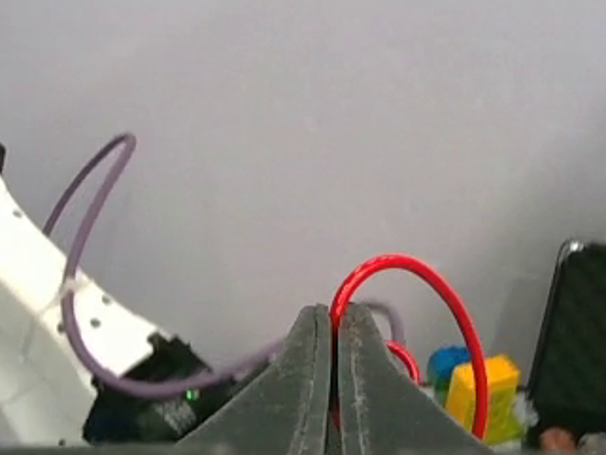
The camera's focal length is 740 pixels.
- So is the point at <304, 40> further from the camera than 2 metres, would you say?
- no
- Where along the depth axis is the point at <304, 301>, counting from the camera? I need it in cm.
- That's 90.1 centimetres.
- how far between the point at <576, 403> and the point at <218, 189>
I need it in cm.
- The distance is about 46.6 centimetres.
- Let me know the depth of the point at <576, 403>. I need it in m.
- 0.815 metres.
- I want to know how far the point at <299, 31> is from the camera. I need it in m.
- Somewhere near 0.726 metres.
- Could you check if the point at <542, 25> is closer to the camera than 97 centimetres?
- yes
